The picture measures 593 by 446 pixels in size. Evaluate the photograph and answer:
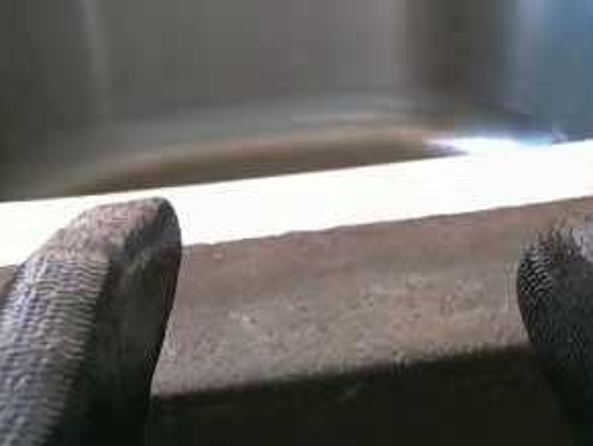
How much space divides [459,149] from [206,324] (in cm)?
49.5

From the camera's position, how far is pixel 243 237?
0.15m

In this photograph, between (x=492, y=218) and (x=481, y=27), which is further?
(x=481, y=27)

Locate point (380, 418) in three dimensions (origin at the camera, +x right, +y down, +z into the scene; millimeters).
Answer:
(12, 28, 121)

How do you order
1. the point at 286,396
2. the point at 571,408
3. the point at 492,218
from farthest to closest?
the point at 492,218 → the point at 286,396 → the point at 571,408

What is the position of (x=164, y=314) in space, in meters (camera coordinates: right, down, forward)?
(-0.016, 0.011, 0.104)

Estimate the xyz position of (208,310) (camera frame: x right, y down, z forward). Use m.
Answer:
(-0.014, 0.013, 0.131)

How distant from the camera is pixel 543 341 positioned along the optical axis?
4.03 inches

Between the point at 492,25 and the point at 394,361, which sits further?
the point at 492,25

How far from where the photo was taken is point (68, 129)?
0.60 m

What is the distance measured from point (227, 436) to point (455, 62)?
525 millimetres

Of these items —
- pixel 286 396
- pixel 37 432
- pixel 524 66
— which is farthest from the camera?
pixel 524 66

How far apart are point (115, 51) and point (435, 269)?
50.5 cm

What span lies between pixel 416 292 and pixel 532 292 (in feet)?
0.09

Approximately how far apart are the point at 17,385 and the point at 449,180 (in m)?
0.12

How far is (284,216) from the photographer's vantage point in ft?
0.51

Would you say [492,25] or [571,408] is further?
[492,25]

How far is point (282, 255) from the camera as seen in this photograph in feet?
0.47

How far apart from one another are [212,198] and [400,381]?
0.06 metres

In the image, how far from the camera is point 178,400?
0.379ft

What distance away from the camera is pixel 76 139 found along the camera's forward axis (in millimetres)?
600

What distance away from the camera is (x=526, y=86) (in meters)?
0.57

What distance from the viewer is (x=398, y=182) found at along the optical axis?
6.53 inches
